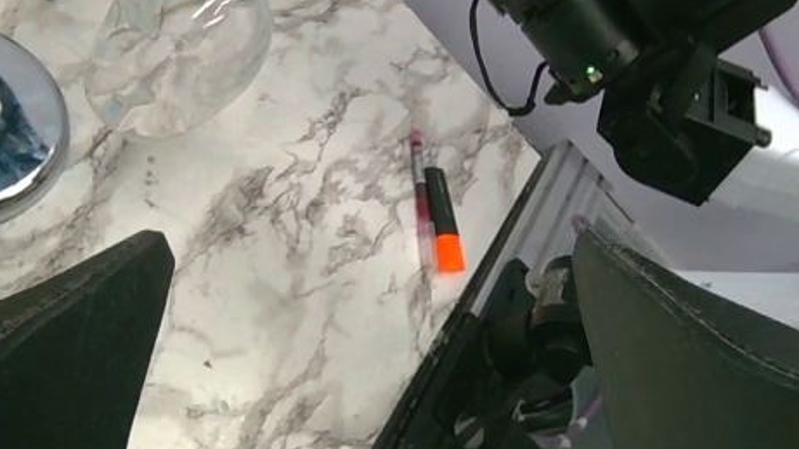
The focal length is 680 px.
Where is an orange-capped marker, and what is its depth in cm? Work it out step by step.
Pixel: (449, 245)
Edge pixels: (438, 169), (452, 272)
Size in pixels = √((452 - 438)² + (272 - 169)²) = 104 px
True size ≈ 10.3 cm
Depth = focal length × true size / size in pixels = 680 × 10.3 / 104 = 67.3 cm
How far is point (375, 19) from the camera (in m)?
0.731
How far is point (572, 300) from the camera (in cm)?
53.3
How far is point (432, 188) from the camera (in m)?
0.659
